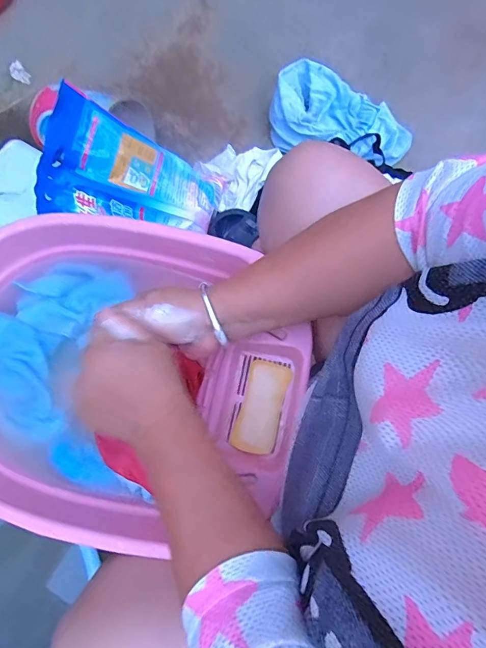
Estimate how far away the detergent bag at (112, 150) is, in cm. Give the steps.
Edge pixels: (36, 169), (215, 190)
Actual size ≈ 35.7 cm
Size in the image = √((215 − 36)² + (190 − 169)²) = 180 px
Focal length ≈ 390 px
Depth = focal length × actual size / size in the image = 390 × 35.7 / 180 = 77.4 cm
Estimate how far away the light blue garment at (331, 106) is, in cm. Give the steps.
Edge pixels: (268, 113), (412, 136)
Actual size ≈ 33.6 cm
Size in the image = √((412 − 268)² + (136 − 113)²) = 146 px
Depth = focal length × actual size / size in the image = 390 × 33.6 / 146 = 89.8 cm
